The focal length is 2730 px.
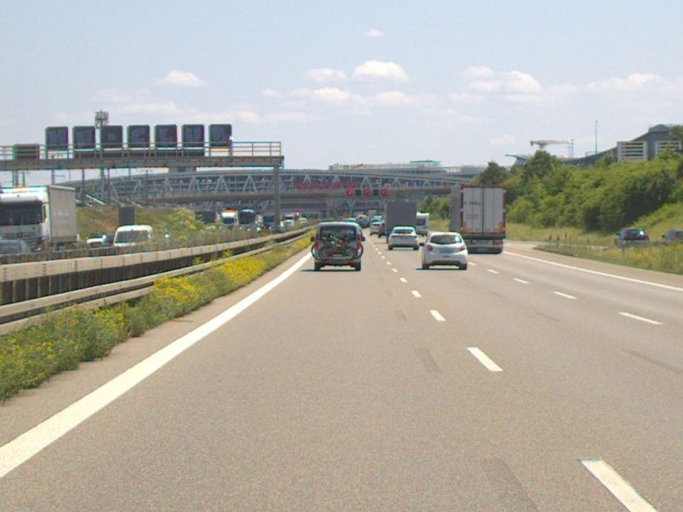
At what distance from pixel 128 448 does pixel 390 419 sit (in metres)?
3.57

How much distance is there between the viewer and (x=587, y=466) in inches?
694

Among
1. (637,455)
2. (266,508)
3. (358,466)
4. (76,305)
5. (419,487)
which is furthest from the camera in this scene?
(76,305)

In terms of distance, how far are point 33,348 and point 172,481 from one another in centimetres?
927

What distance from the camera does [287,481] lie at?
652 inches

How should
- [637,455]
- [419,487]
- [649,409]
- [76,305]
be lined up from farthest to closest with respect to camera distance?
[76,305] → [649,409] → [637,455] → [419,487]

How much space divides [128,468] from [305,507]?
2.60m

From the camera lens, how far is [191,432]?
20.4 metres

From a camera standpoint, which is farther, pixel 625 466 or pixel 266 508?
pixel 625 466

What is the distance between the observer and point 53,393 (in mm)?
24897

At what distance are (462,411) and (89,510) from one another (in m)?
8.50

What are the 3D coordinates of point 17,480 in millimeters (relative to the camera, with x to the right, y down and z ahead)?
(-1961, 1349, 16540)

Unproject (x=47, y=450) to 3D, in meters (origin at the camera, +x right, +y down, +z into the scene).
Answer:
(-2.01, 1.33, 18.73)

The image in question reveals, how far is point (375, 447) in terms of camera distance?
19104mm

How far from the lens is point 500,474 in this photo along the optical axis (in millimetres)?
17210

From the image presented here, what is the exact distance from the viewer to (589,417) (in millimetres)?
22362

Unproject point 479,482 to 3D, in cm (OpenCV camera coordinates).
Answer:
(84, 136, 1651)

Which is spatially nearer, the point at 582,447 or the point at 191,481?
the point at 191,481

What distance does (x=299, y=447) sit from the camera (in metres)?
19.0

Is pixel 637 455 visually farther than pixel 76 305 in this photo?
No

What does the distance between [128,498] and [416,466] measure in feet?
9.00

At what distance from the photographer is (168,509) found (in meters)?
14.9

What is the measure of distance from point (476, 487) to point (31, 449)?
371cm
